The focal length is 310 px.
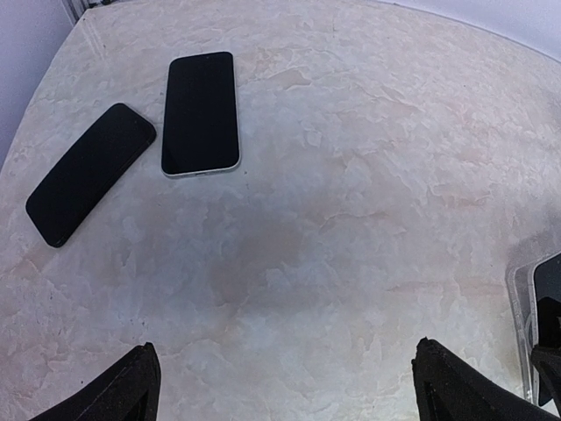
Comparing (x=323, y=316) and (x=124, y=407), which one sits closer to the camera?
(x=124, y=407)

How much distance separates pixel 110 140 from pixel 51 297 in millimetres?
155

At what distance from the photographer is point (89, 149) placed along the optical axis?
255 millimetres

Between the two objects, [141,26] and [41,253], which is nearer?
[41,253]

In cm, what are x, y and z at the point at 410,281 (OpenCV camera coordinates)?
(10.6, 5.8, 23.4)

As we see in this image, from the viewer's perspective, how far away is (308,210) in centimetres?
25.2

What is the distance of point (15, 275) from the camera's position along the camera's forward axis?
0.703ft

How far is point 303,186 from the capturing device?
0.259 m

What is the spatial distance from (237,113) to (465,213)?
9.32 inches

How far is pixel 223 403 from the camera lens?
195 millimetres

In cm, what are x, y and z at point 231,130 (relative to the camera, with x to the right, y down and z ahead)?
(-4.4, -7.2, 26.7)

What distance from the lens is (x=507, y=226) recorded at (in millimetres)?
257

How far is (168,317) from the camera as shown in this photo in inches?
8.49

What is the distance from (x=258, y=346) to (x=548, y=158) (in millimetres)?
412

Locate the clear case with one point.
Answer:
(519,333)

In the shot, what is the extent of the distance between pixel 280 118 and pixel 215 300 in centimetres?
17.3

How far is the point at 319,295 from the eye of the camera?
228mm

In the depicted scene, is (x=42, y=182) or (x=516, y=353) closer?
(x=516, y=353)
